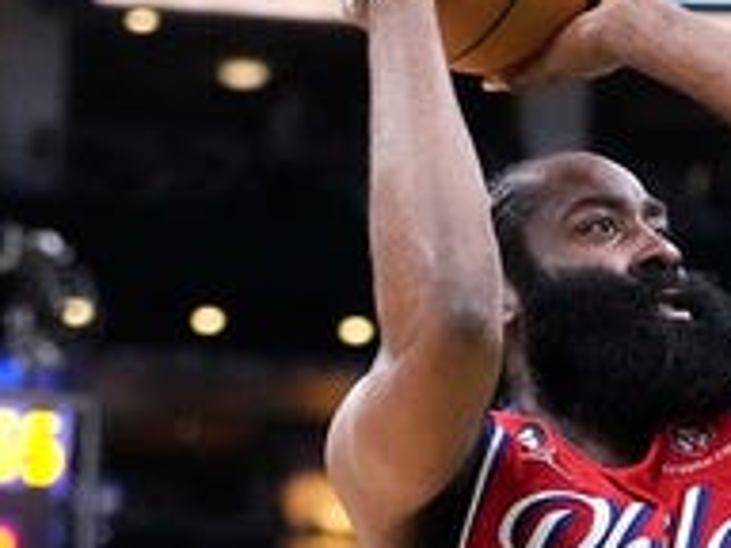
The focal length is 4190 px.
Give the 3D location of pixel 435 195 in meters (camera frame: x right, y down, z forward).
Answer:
(0.08, -0.09, 4.68)

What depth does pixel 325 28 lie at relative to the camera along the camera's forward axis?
2855 centimetres

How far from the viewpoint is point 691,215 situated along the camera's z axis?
25813 millimetres

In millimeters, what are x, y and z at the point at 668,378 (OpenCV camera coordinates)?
(351, 121, 4865)

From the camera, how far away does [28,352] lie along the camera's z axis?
17644mm

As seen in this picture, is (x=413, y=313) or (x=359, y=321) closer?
(x=413, y=313)

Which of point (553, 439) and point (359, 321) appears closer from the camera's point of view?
point (553, 439)

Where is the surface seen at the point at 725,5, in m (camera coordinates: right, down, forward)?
(2.16, -1.62, 25.22)

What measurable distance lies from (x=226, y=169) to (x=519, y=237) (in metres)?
21.7

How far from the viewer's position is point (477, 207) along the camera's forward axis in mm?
4687

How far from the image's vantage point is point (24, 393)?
15891 millimetres

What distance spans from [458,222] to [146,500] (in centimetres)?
2436

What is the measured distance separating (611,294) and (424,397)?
1.21 ft

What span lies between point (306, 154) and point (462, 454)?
22.5 m

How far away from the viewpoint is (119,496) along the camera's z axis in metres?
27.7

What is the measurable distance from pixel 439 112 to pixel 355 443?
1.28ft

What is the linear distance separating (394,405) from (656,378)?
0.36 metres

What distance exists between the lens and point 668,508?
15.9ft

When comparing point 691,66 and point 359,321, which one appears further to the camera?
point 359,321

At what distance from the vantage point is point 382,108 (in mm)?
4745

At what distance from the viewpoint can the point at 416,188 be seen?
184 inches
